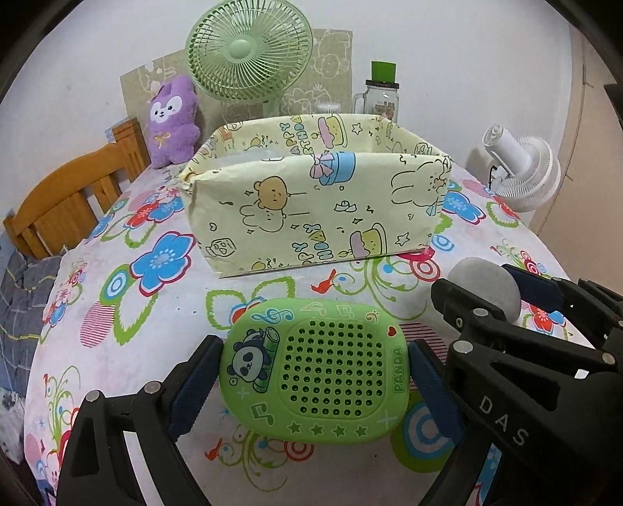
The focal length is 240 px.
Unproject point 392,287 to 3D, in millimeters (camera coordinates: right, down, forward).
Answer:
(64, 13, 189)

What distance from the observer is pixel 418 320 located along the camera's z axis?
0.167 metres

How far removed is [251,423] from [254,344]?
39mm

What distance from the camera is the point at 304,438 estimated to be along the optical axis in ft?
0.275

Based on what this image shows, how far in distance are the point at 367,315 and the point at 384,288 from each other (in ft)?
0.244

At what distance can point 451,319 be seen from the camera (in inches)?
3.96

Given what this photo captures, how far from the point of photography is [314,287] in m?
0.190

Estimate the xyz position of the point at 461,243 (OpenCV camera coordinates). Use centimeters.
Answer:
(16.1, -3.1, 22.4)

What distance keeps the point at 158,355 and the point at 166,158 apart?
0.478 m

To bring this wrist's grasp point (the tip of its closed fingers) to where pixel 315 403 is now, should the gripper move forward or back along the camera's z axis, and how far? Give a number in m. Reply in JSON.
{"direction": "back", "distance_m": 0.036}

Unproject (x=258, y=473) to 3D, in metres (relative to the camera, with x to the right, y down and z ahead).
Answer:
(-0.032, 0.117, 0.100)

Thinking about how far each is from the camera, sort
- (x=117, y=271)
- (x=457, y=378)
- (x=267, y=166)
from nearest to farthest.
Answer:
(x=457, y=378) < (x=267, y=166) < (x=117, y=271)

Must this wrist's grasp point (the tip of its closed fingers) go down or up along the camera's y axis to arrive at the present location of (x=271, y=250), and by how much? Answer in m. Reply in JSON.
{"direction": "up", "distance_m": 0.051}

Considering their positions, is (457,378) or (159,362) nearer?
(457,378)

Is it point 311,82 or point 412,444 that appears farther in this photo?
point 311,82

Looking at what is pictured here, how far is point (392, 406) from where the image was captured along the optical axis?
0.091m

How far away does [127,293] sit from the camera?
193 millimetres

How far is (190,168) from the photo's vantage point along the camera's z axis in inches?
5.59

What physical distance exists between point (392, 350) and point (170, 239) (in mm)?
260

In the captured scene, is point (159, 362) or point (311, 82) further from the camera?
point (311, 82)

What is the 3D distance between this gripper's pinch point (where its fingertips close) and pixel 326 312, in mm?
18

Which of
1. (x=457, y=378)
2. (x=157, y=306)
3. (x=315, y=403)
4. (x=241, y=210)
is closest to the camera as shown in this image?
(x=457, y=378)

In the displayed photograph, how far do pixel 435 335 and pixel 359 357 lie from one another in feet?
0.278

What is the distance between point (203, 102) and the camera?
433mm

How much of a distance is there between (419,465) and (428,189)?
0.189 m

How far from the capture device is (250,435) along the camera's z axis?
11.7 centimetres

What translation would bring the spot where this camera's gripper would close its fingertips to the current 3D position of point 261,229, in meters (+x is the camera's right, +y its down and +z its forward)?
(-0.037, -0.065, 0.035)
